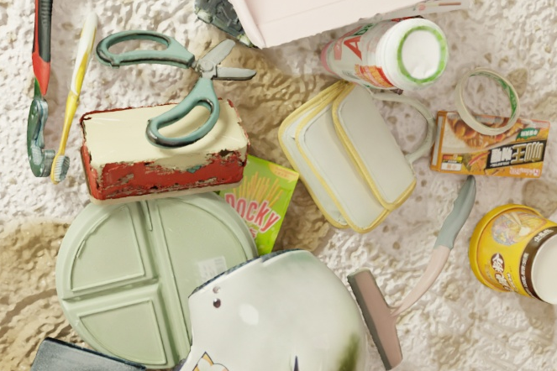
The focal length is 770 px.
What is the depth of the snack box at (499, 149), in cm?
97.5
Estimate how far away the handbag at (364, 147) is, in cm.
91.0
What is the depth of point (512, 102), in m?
0.940
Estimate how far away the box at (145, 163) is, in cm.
80.6
